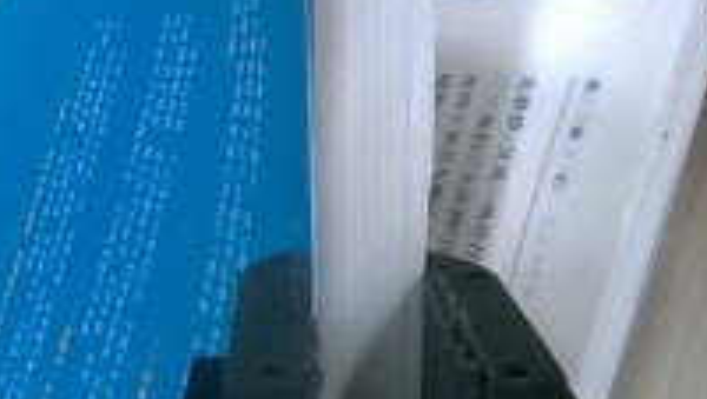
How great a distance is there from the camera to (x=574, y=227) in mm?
145

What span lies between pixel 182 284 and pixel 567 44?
0.319 feet

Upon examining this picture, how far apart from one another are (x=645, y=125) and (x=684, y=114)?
10 mm

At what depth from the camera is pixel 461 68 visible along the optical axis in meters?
0.173

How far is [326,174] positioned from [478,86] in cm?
8.0

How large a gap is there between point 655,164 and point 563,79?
2.8 cm

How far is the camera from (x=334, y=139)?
9.8 cm

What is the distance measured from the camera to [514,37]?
0.171m

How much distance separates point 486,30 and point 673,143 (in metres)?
0.048

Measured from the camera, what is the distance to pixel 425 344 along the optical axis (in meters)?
0.102

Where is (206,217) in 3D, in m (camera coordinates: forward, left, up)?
(0.174, 0.034, -0.004)

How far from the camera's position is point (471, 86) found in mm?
171

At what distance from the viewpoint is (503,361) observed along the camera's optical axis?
8.0cm

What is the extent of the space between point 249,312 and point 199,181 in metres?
0.091

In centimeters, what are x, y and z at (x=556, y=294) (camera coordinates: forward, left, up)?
(14.0, -3.6, -1.7)

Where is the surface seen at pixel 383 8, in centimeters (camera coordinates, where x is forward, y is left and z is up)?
(9.9, -0.3, 2.4)

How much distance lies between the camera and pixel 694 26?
0.156 metres

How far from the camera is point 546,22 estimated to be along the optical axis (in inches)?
6.63
